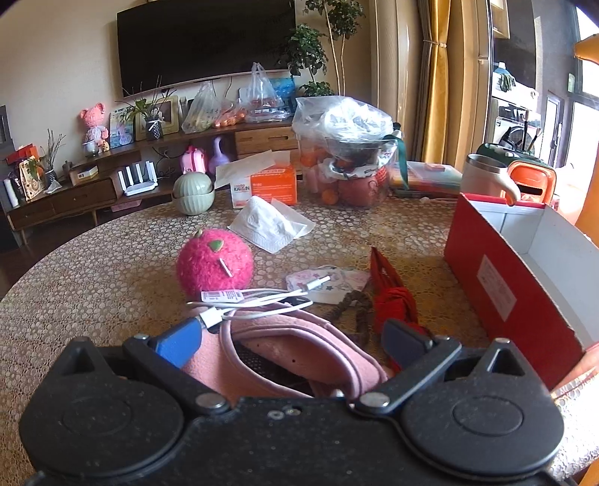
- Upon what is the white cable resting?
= The white cable is resting on top of the pink fabric item held between the gripper's fingers.
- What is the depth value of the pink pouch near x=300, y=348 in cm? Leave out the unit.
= 20.3
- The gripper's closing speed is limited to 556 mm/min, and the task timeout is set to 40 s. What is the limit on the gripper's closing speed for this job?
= The gripper's closing speed is limited to 556 mm/min.
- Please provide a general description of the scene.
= The photograph shows a living space with a cluttered table covered by a patterned cloth, viewed from behind a black gripper. Various items are spread across the table, including a round fuzzy object, a crumpled tissue and an open carton. In the background, a dark television hangs on the wall above a wooden cabinet bearing plants and plastic bags.
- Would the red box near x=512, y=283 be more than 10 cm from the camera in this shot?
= yes
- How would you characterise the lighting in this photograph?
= Natural daylight, brightest at the right.
